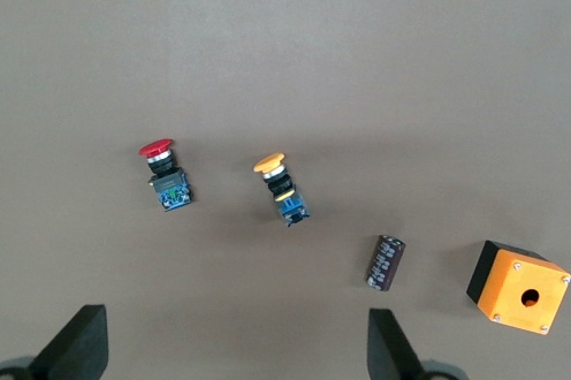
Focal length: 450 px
Query: In a 180-degree rotated copy of this photo, is the gripper to the left of the red-capped button at (159, 146)?
Options: no | yes
Result: yes
Query: If I push the orange box at (517, 287) from its right side, will it move away from the centre or toward the centre of the photo?
Options: away from the centre | toward the centre
Result: toward the centre
